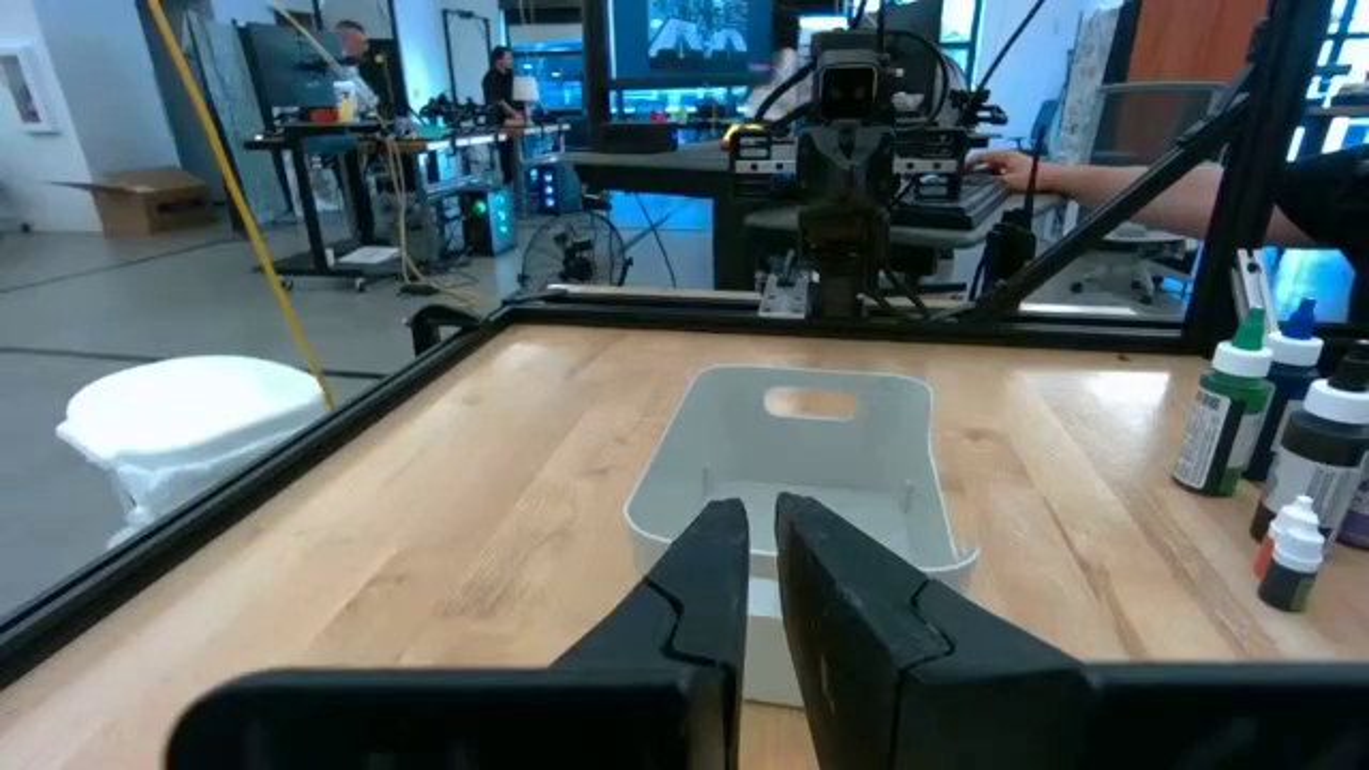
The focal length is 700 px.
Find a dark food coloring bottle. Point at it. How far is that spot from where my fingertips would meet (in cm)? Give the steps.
Where the fingertips would meet: at (754, 515), depth ≈ 11.0 cm
Dark food coloring bottle: at (1290, 576), depth ≈ 33.3 cm
Forward = object depth - fingertip depth = 33.3 - 11.0 = 22.3 cm
Right of the fingertips ≈ 28.2 cm
Down from the fingertips ≈ 7.0 cm
Total distance = sqrt(forward^2 + right^2 + down^2) = sqrt(22.3^2 + 28.2^2 + 7.0^2) = 36.6 cm
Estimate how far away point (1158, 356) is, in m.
0.678
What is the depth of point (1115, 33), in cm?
287.5
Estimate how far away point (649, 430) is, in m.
0.540
